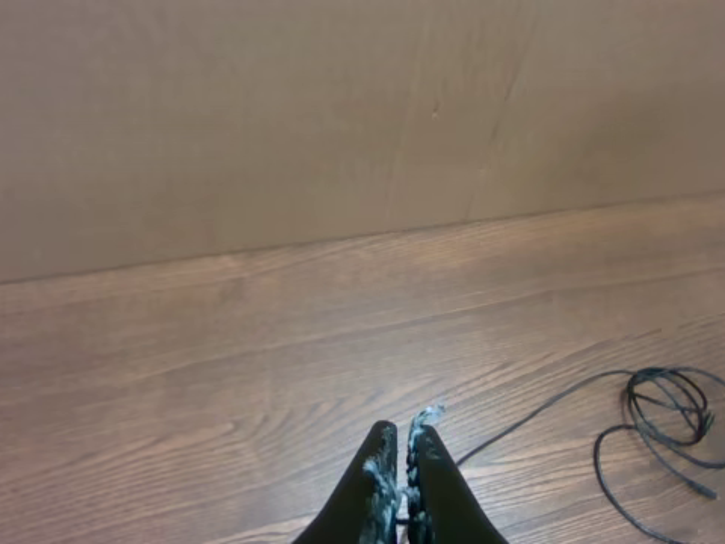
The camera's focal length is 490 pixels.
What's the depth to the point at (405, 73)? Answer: 57.0 centimeters from the camera.
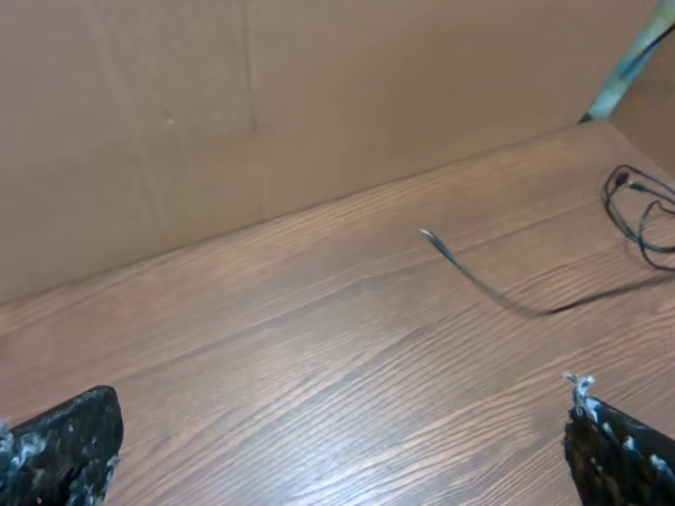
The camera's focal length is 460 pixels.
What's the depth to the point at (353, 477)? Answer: 52.5 centimeters from the camera.
